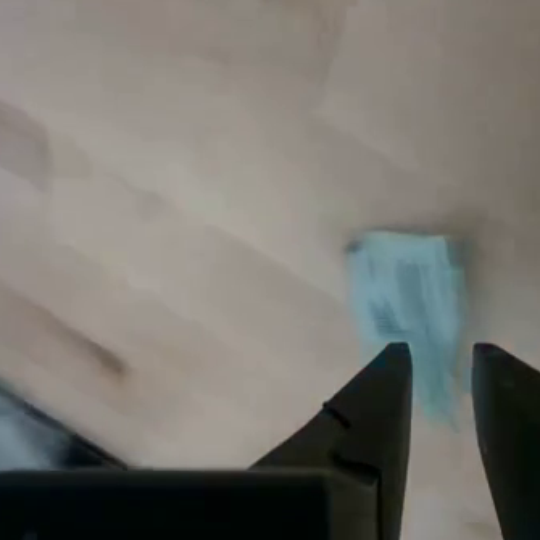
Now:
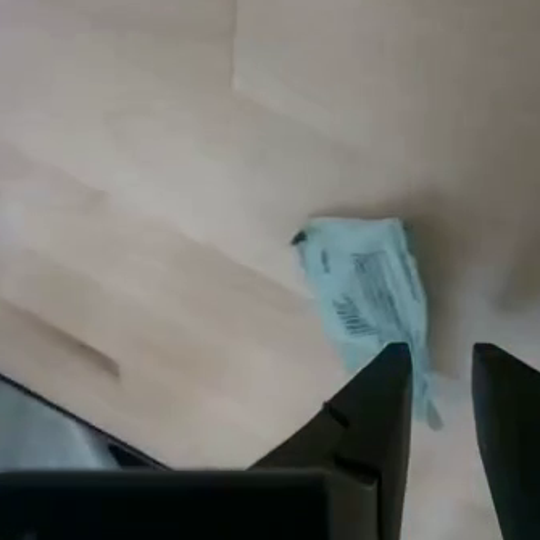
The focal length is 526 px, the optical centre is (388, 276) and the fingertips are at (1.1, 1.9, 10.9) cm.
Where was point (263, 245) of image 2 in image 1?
[312, 254]
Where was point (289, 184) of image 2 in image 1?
[347, 201]
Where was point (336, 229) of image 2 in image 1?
[387, 243]
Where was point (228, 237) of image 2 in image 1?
[277, 245]
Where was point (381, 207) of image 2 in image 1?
[431, 226]
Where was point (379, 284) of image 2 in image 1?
[419, 293]
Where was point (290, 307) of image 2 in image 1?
[326, 314]
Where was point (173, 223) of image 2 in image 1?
[223, 228]
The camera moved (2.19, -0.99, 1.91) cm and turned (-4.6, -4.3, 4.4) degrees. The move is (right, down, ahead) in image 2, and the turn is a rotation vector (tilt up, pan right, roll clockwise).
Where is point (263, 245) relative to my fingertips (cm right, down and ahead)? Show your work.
Same point in image 1: (312, 254)
Lens distortion: small
Without the rotation = (312, 254) rotated by (4.6, 4.3, -4.4) degrees = (349, 216)
Shift in x = 349 − 263 = 86 px
Pixels from centre = 349 − 388 = -39 px
Depth = (focal length × move right − pixels from centre × move ahead) ÷ shift = (526 × 2.19 − (-39) × 1.91) ÷ 86 = (1151.94 − (-74.49)) ÷ 86 = 1226.43 ÷ 86 = 14.3 cm
Right of the camera = (x − centre x) × depth ÷ focal length = (263 − 388) × 14.3 ÷ 526 = -3.4 cm
Down from the camera = (y − centre y) × depth ÷ focal length = (245 − 276) × 14.3 ÷ 526 = -0.8 cm
Offset = (right, down, depth) − fingertips = (-3.4, -0.8, 14.3) − (1.1, 1.9, 10.9) = (-4.5, -2.7, 3.4) cm
Is that point where the fingertips would close? no
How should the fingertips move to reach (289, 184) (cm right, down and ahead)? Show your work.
Same point in image 1: (347, 201)
Lens distortion: small
Without the rotation = (347, 201) rotated by (4.6, 4.3, -4.4) degrees = (379, 160)
Shift in x = 379 − 289 = 90 px
Pixels from centre = 379 − 388 = -9 px
Depth = (focal length × move right − pixels from centre × move ahead) ÷ shift = (526 × 2.19 − (-9) × 1.91) ÷ 90 = (1151.94 − (-17.19)) ÷ 90 = 1169.13 ÷ 90 = 13.0 cm
Right of the camera = (x − centre x) × depth ÷ focal length = (289 − 388) × 13.0 ÷ 526 = -2.4 cm
Down from the camera = (y − centre y) × depth ÷ focal length = (184 − 276) × 13.0 ÷ 526 = -2.3 cm
Offset = (right, down, depth) − fingertips = (-2.4, -2.3, 13.0) − (1.1, 1.9, 10.9) = (-3.5, -4.2, 2.1) cm
Is that point where the fingertips would close? no
